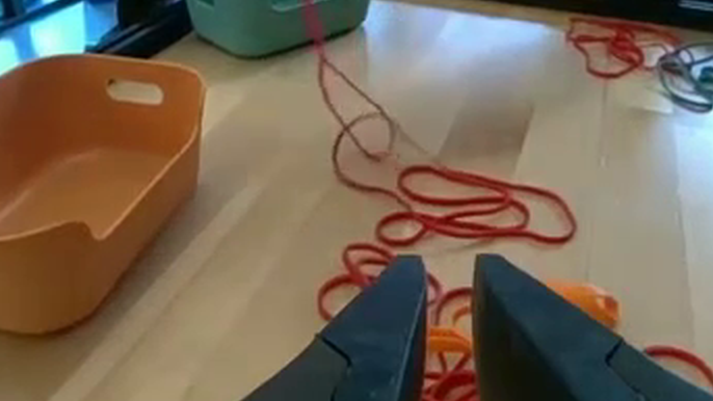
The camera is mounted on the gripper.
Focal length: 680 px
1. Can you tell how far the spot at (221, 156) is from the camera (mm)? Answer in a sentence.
Along the camera's viewing axis, the spot at (221, 156) is 394 mm out.
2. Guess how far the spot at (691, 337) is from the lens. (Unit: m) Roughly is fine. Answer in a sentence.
Looking through the camera, the spot at (691, 337) is about 0.28 m away.
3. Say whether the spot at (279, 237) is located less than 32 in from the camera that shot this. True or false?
true
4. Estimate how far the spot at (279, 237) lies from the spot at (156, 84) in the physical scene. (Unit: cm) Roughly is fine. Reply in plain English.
Straight-line distance, the spot at (156, 84) to the spot at (279, 237): 11 cm.
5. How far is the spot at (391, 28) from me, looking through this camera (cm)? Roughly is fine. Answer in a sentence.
The spot at (391, 28) sits 57 cm from the camera.
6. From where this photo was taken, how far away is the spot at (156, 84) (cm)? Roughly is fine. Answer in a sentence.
From where the picture was taken, the spot at (156, 84) is about 36 cm away.
